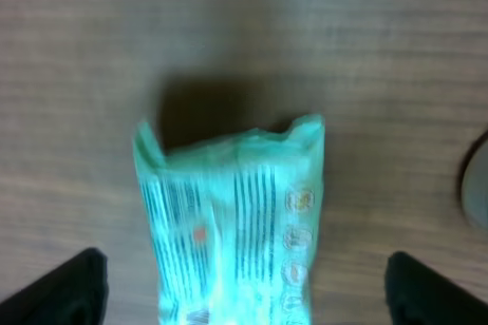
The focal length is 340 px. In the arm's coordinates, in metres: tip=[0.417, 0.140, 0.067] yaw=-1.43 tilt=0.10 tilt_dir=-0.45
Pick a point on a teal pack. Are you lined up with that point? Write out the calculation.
Teal pack: pixel (232, 190)
Spot straight below the gripper: (250, 219)
Error right in the picture ≈ -0.006 m
Error up in the picture ≈ 0.011 m
Picture right, in the arm's axes = (cos(yaw), sin(yaw)) = (cos(-1.43), sin(-1.43)) = (0.140, -0.990)
Picture up, in the arm's axes = (-sin(yaw), cos(yaw)) = (0.990, 0.140)
Move = error right · picture right + error up · picture up = -0.006 · (0.140, -0.990) + 0.011 · (0.990, 0.140) = (0.010, 0.007) m
Target = tip + move = (0.417, 0.140) + (0.010, 0.007) = (0.427, 0.147) m
Distance to move = √(0.010² + 0.007²) = 0.012 m
Lined up (within 0.02 m)? 0.012 < 0.02, so yes
